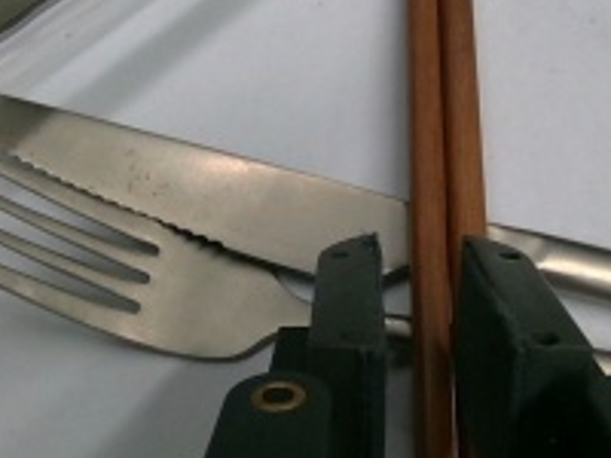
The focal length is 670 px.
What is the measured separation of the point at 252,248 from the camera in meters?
0.130

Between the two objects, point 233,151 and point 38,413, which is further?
point 233,151

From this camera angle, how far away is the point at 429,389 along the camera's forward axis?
9.6 cm

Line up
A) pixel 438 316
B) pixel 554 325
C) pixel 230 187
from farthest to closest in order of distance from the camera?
pixel 230 187, pixel 438 316, pixel 554 325

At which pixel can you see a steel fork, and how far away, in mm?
[71, 267], 129 mm

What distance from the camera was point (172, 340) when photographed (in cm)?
12.4

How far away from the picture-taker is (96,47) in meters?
0.155

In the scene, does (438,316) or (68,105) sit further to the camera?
(68,105)

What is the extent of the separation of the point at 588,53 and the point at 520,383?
11.9cm

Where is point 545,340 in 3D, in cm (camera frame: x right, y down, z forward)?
(2.7, 1.3, 7.2)

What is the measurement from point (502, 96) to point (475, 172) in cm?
2.9

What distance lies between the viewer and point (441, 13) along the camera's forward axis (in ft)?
0.524

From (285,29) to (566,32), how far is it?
0.071 meters

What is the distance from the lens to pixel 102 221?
0.435 feet

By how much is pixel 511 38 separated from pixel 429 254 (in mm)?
79

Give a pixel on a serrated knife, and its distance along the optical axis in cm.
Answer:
[218, 196], 13.4 cm

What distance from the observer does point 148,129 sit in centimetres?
14.7

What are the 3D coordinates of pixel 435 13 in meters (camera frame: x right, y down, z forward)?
(0.032, -0.052, 0.159)

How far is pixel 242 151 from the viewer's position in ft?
0.476
